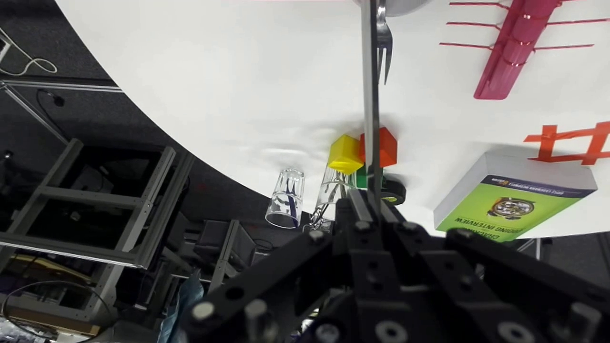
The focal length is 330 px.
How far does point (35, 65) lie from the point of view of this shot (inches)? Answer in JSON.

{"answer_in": 69.0}

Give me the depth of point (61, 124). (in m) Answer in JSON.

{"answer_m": 2.205}

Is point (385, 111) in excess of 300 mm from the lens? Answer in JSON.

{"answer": true}

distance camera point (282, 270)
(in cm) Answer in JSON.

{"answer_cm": 10.2}

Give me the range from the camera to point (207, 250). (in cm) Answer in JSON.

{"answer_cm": 306.2}

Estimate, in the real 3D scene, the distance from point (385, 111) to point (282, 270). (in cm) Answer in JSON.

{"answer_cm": 47.9}

